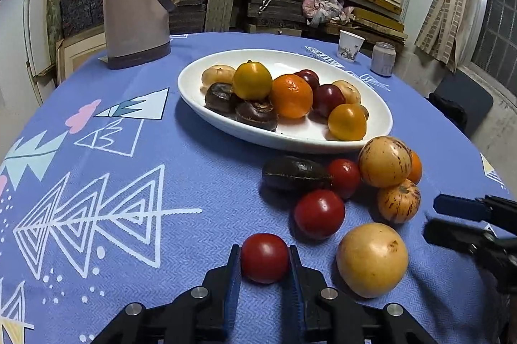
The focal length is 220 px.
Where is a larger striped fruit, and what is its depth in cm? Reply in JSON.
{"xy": [385, 162], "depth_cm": 13.5}
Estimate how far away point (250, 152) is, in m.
0.19
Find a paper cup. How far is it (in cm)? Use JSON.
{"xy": [350, 45], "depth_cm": 45.6}
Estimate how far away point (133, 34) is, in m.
0.29
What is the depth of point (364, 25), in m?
1.05
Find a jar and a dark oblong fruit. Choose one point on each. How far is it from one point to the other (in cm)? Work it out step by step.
Jar: pixel (383, 59), depth ≈ 43.1 cm
Dark oblong fruit: pixel (294, 173), depth ≈ 13.4 cm
Difference across the image ≈ 45.2 cm
Depth difference = 43.1 − 13.4 = 29.7 cm
Distance = √(difference across the image² + depth difference²) = √(45.2² + 29.7²) = 54.1 cm
